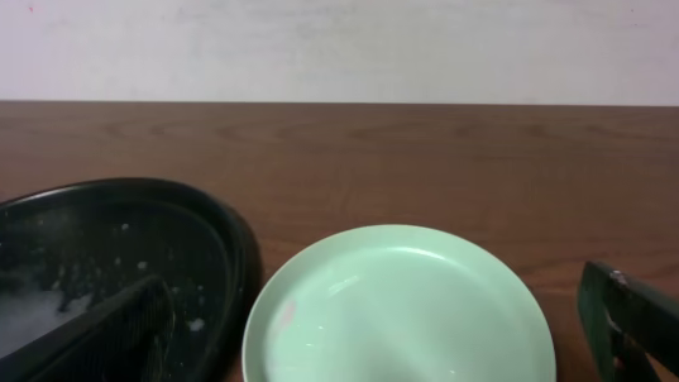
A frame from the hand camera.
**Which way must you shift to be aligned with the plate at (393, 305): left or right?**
right

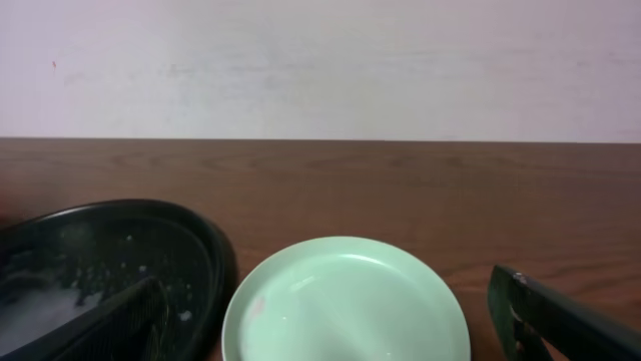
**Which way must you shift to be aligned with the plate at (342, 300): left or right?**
right

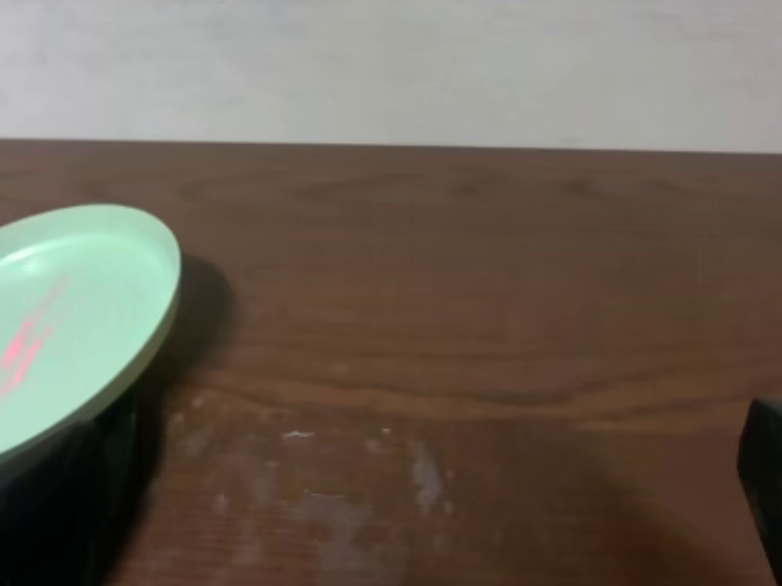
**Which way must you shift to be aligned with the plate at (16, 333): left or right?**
left

